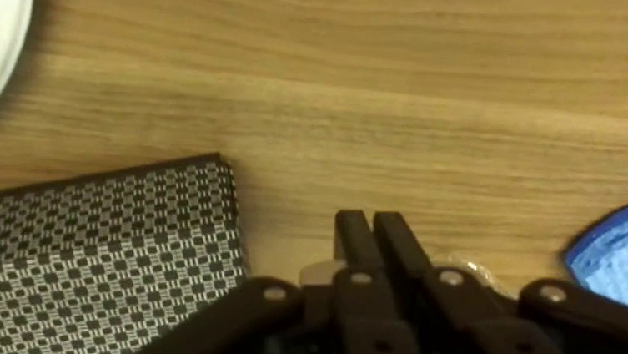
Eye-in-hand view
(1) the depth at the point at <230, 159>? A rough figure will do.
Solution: 276 mm.
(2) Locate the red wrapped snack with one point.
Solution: I don't see any red wrapped snack in this image.
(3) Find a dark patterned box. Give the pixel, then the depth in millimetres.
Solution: <102, 265>, 219 mm
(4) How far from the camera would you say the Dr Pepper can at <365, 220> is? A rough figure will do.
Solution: There isn't a Dr Pepper can in this view.
